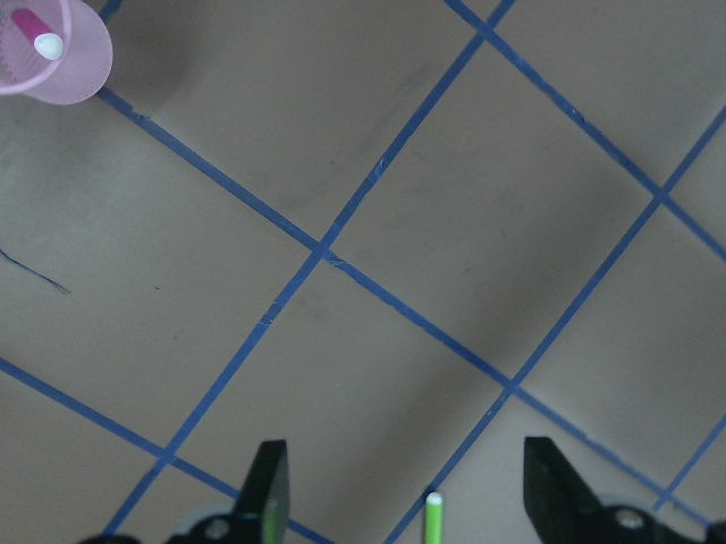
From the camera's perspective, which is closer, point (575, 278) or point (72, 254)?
point (72, 254)

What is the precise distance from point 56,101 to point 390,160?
26.5cm

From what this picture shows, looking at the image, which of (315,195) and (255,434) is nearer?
(315,195)

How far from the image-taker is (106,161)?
43.2 cm

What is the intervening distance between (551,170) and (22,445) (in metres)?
0.542

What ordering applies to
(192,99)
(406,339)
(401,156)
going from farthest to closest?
(406,339) → (401,156) → (192,99)

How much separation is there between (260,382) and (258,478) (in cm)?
37.2

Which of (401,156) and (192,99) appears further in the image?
(401,156)

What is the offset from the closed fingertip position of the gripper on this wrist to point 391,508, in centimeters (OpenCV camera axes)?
(1.5, 18.4, 37.9)

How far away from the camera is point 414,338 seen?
0.506 m

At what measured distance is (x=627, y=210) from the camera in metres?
0.516

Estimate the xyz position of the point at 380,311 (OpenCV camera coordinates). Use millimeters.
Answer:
(14, 37, 495)

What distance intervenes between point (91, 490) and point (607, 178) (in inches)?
22.27

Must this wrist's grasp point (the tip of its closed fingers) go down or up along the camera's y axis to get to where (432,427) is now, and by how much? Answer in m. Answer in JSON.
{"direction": "down", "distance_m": 0.098}

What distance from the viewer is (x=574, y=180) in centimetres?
50.1

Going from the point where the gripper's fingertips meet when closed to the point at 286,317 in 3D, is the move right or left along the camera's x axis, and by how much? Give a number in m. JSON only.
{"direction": "left", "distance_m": 0.084}

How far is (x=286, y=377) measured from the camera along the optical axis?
0.493m

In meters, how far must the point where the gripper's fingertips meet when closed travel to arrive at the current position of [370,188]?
0.338

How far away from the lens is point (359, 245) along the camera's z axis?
480 mm

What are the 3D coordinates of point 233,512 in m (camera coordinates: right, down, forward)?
(-0.029, 0.053, 0.115)

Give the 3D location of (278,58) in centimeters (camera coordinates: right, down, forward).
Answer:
(-7.2, -17.8, 43.8)

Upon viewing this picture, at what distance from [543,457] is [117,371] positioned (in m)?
0.426

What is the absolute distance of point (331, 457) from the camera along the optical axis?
0.517 m

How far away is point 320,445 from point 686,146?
1.513 ft

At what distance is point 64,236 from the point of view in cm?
43.8

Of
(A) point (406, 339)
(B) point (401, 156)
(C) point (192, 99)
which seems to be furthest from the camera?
(A) point (406, 339)

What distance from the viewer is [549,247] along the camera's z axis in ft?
1.674
